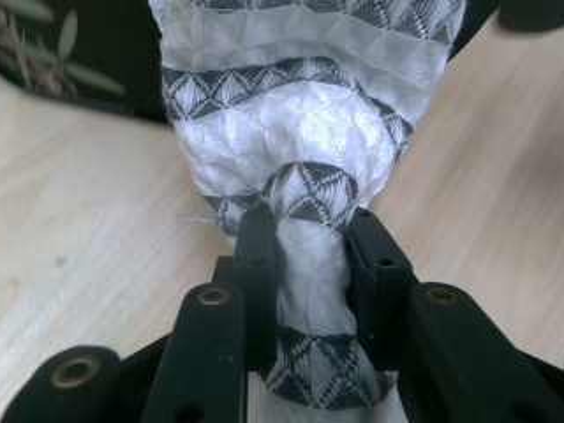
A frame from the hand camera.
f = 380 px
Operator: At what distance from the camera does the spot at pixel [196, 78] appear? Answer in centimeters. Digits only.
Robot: 8.4
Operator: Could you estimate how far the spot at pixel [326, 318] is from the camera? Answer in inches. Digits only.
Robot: 2.8
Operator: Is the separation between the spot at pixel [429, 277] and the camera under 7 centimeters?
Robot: No.
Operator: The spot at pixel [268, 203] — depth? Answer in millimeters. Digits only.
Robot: 88
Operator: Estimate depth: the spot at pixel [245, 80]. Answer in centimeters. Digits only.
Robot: 8.4
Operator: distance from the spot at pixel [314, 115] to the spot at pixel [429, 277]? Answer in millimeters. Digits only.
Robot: 118
